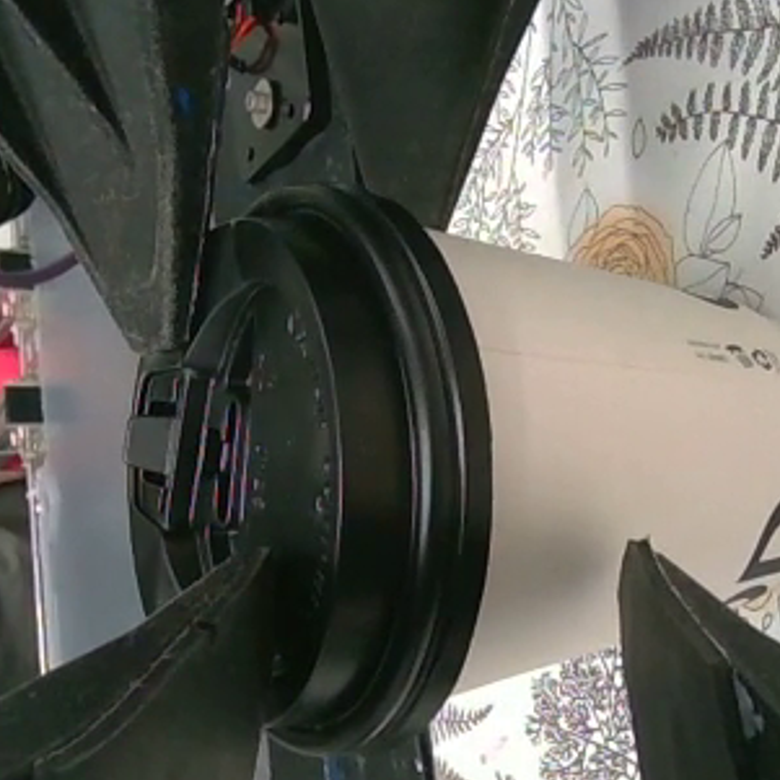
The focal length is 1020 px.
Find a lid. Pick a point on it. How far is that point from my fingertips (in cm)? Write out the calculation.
Where the fingertips would meet: at (450, 572), depth: about 14.9 cm
Lid: at (317, 436), depth: about 13.3 cm
Ahead = object depth - fingertip depth = 13.3 - 14.9 = -1.6 cm
Right of the fingertips: about -1.7 cm
Down from the fingertips: about -2.0 cm
Straight-line distance = sqrt(ahead^2 + right^2 + down^2) = sqrt((-1.6)^2 + (-1.7)^2 + (-2.0)^2) = 3.1 cm
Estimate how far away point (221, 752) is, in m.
0.115
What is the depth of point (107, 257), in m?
0.164
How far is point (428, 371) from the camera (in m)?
0.131
